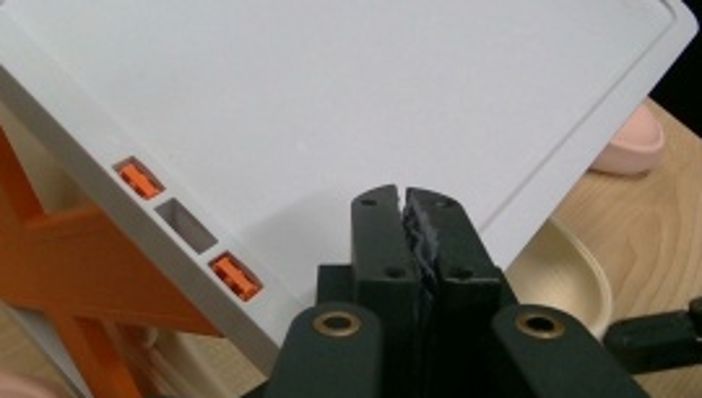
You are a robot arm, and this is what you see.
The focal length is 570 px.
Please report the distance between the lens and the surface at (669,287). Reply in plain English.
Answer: From the lens, the surface at (669,287) is about 39.5 cm away.
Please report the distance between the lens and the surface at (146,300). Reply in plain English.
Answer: From the lens, the surface at (146,300) is about 12.9 cm away.
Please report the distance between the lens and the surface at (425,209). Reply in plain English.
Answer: From the lens, the surface at (425,209) is about 9.7 cm away.
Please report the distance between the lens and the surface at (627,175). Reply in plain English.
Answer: From the lens, the surface at (627,175) is about 46.4 cm away.
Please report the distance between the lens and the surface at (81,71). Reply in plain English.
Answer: From the lens, the surface at (81,71) is about 12.1 cm away.
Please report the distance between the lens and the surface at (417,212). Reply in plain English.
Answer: From the lens, the surface at (417,212) is about 9.8 cm away.
